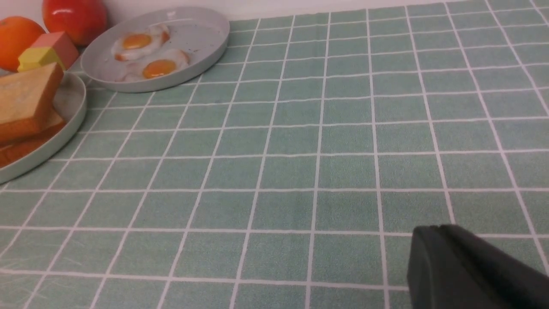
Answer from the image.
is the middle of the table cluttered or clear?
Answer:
clear
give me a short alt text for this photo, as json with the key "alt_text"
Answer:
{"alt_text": "food items grouped at the left of a green checked surface, with a dark gripper in the bottom right corner"}
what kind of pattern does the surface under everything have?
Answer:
green with a light grid
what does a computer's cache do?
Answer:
it keeps recently or often used data close at hand so it can be reached faster.
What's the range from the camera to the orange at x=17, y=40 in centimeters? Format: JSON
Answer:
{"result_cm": 49.1}
